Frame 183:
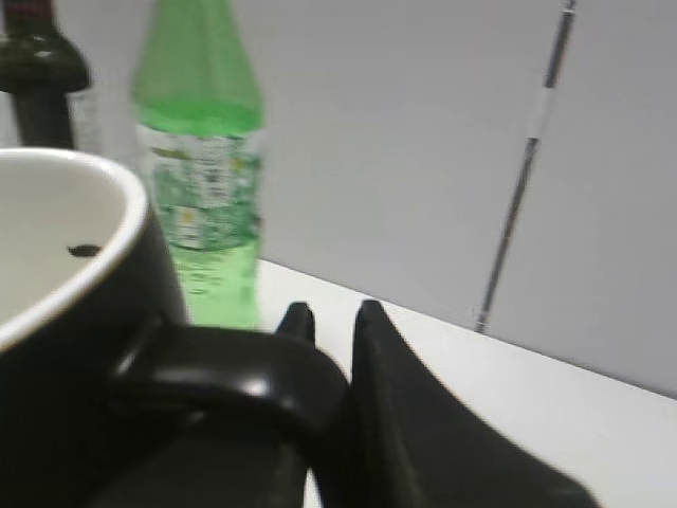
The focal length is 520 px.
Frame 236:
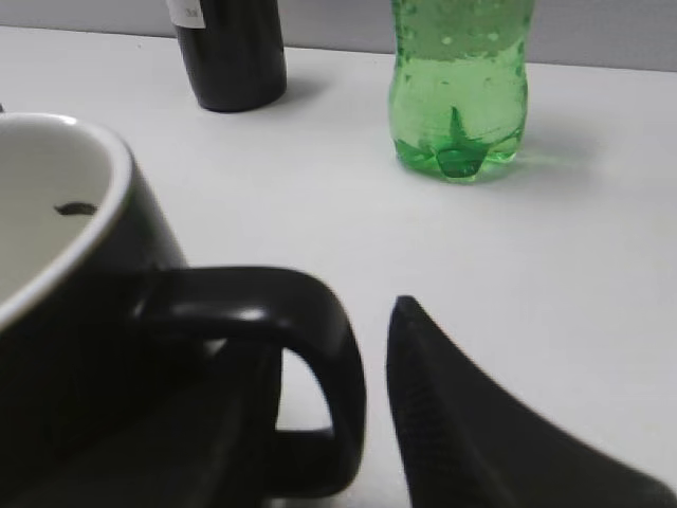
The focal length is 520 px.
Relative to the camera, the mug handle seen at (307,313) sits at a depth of 0.084 m.
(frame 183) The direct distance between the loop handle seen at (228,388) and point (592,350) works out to 0.345 m.
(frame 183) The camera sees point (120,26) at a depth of 0.396 m.
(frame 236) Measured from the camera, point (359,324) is 0.167 m away.
